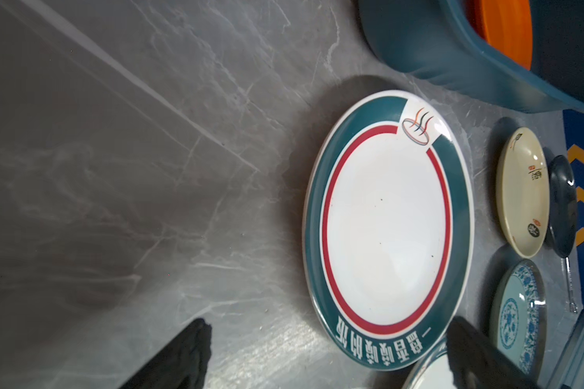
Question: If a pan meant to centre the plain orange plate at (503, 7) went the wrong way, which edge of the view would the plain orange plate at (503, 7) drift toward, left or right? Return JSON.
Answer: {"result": "right"}

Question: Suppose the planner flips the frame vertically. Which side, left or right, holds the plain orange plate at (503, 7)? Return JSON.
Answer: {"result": "right"}

